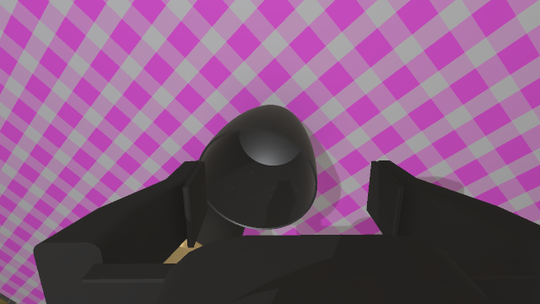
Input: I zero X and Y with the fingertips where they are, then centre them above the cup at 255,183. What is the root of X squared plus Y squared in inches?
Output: Around 2 inches.
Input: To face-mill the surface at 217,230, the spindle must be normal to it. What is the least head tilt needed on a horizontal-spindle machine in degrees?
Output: Around 0°.
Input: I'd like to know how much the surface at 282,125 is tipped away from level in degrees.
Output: Around 86°.
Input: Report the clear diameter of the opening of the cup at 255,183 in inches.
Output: Around 3 inches.
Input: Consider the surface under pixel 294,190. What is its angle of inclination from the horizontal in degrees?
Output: Around 82°.
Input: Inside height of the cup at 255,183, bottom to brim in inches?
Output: Around 3 inches.
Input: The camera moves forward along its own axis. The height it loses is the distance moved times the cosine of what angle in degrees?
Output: Around 30°.
